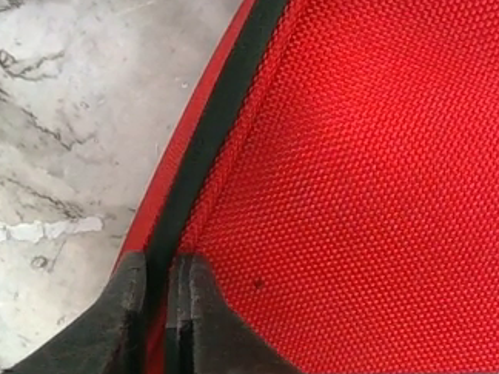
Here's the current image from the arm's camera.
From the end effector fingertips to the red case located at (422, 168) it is 2.6 in.
